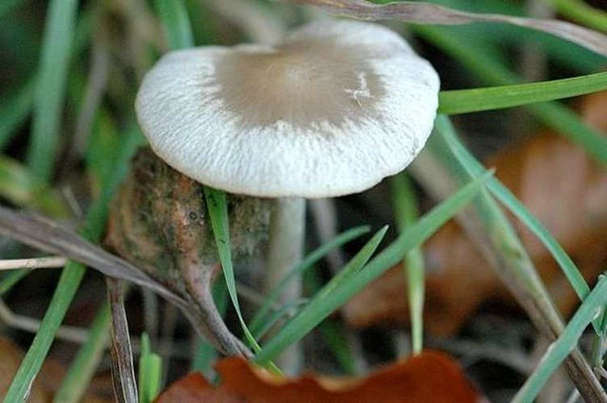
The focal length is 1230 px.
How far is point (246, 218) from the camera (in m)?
0.161
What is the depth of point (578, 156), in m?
0.194
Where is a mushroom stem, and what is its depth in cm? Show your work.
Pixel: (286, 260)
Edge pixels: (285, 197), (288, 371)
Size in pixels = sqrt((288 - 285)^2 + (371 - 197)^2) = 174 px
Actual size: about 2.5 cm
Depth = focal length * actual size / size in pixels = 1230 * 2.5 / 174 = 17.7 cm
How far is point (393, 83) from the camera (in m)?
0.154
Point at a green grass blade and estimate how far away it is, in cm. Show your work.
Pixel: (368, 272)
Edge pixels: (255, 360), (484, 178)
Size in pixels = sqrt((484 - 255)^2 + (360 - 178)^2) = 293 px
Actual size: about 3.5 cm
Depth = focal length * actual size / size in pixels = 1230 * 3.5 / 293 = 14.7 cm
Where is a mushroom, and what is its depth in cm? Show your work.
Pixel: (290, 117)
Edge pixels: (143, 131), (436, 102)
Size in pixels = sqrt((436 - 143)^2 + (131 - 102)^2) = 294 px
Actual size: about 3.6 cm
Depth = focal length * actual size / size in pixels = 1230 * 3.6 / 294 = 15.1 cm
